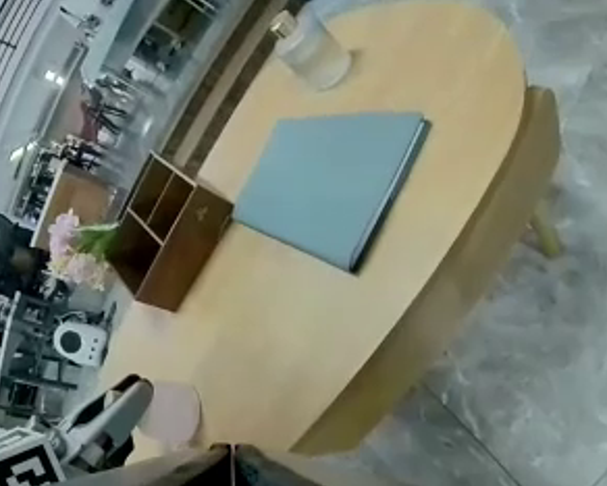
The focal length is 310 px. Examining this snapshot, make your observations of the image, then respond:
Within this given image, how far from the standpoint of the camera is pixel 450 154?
248 mm

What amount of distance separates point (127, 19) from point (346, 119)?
3200mm

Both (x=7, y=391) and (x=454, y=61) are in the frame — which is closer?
(x=454, y=61)

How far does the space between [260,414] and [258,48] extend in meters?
2.051

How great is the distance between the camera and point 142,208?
0.445 meters

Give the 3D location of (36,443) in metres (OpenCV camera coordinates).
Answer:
(-0.213, 0.161, 0.162)

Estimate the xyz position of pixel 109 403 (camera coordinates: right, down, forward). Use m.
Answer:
(-0.207, 0.174, 0.267)

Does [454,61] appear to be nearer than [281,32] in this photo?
Yes

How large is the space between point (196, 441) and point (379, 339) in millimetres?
250

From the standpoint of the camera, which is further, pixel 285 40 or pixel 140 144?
pixel 140 144

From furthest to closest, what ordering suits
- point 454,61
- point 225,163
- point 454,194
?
point 225,163
point 454,61
point 454,194

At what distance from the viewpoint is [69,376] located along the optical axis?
237.2 centimetres

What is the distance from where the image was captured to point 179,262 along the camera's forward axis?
0.410 meters

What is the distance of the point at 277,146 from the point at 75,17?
3511 millimetres

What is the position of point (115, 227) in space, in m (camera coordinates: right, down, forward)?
(-0.290, -0.032, 0.433)

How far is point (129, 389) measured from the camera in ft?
0.868

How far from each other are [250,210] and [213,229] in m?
0.070

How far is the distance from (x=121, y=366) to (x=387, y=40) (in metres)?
0.697

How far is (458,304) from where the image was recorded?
0.271 meters

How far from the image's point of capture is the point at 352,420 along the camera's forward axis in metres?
0.264

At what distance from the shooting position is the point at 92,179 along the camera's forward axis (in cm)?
182.0

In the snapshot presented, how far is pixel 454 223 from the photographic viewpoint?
22.4cm

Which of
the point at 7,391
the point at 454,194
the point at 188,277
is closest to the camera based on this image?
the point at 454,194
